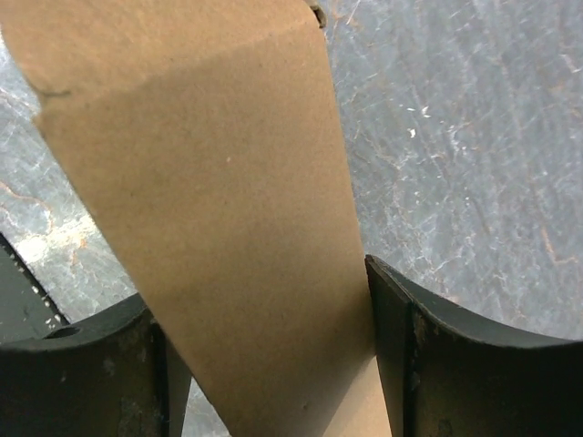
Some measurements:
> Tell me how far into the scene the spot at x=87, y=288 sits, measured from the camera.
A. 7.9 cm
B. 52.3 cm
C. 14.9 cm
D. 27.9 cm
D.
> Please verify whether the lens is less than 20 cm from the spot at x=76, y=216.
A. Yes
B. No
B.
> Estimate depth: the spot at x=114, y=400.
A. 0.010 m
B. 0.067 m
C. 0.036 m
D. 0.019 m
B.
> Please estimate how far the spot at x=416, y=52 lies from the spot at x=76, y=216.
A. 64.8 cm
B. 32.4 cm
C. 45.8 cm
B.
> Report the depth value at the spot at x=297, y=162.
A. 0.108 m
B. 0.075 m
B.
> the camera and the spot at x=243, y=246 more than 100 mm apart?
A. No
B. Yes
A.
